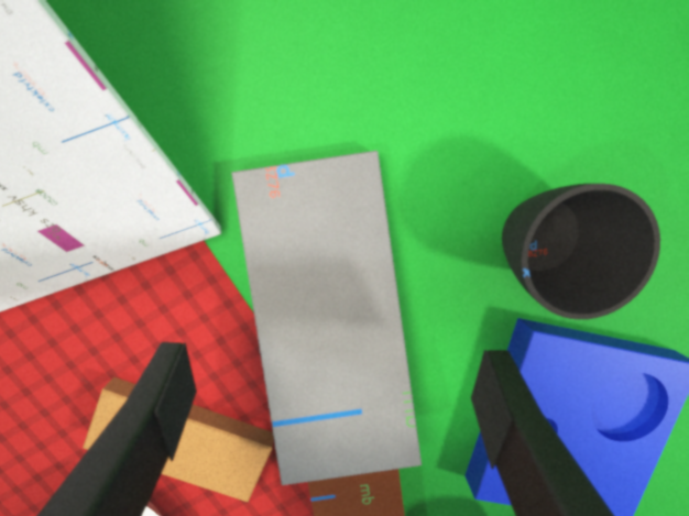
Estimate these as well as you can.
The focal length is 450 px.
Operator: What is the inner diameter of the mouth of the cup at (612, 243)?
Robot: 4.4 centimeters
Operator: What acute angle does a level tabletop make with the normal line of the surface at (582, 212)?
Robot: 17 deg
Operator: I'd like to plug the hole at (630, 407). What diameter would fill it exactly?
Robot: 3.4 centimeters
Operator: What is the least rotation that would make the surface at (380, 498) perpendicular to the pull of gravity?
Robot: 0 deg
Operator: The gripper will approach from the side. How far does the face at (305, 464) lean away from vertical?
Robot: 79 deg
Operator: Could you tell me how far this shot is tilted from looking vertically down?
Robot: 13 deg
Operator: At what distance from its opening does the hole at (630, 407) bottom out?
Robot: 0.6 centimeters
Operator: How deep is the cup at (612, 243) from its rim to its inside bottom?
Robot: 3.5 centimeters
